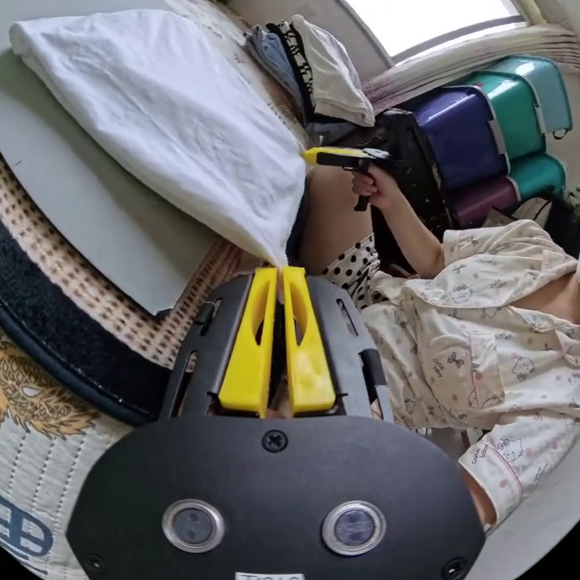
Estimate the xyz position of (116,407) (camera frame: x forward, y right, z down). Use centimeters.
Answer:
(18.0, -17.9, 13.0)

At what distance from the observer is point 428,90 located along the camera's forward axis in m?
1.339

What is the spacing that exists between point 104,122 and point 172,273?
0.241 meters

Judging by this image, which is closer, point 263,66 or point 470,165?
point 263,66

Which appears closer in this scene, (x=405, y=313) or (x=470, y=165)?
(x=405, y=313)

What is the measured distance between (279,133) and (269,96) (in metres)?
0.562

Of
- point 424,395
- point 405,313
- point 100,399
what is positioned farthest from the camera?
point 405,313

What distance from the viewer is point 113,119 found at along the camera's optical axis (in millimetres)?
194

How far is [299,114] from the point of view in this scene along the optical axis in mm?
998

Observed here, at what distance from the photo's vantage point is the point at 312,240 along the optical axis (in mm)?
922

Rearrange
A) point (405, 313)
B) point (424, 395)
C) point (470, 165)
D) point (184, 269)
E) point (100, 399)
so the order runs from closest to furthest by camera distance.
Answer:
1. point (100, 399)
2. point (184, 269)
3. point (424, 395)
4. point (405, 313)
5. point (470, 165)

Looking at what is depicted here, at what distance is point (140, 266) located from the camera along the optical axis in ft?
0.804

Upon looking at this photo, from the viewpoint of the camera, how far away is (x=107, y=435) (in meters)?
0.164

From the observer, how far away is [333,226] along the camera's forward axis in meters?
0.887

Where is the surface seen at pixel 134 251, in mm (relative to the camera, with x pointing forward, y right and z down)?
(240, -194, -44)

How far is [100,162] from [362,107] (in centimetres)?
129.7

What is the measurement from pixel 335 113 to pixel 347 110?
77 millimetres

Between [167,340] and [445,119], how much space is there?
2.044m

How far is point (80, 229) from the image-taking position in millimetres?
182

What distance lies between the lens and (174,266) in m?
0.288

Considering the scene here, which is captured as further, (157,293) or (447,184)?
(447,184)

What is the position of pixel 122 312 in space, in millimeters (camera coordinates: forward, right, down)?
(219, -193, 31)

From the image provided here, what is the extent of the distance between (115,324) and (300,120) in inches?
50.54
